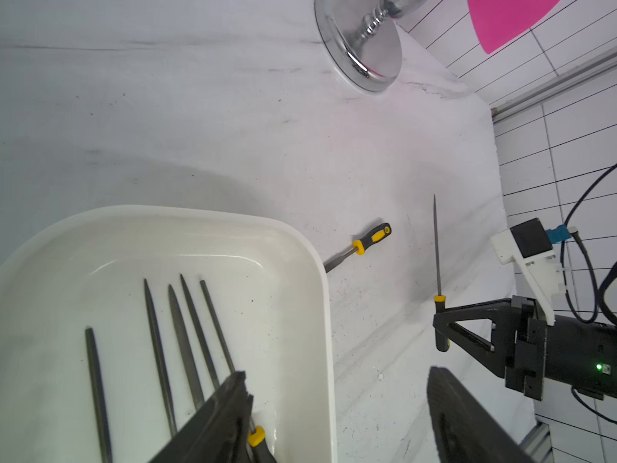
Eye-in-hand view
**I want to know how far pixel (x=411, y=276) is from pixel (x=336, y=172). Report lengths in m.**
0.169 m

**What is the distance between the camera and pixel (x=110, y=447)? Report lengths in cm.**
Maybe 16.8 cm.

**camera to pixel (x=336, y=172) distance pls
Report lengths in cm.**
About 29.5 cm.

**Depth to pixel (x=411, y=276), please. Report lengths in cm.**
About 34.5 cm from the camera.

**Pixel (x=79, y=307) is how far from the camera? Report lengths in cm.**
Around 16.9 cm.

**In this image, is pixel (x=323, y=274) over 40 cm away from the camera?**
no

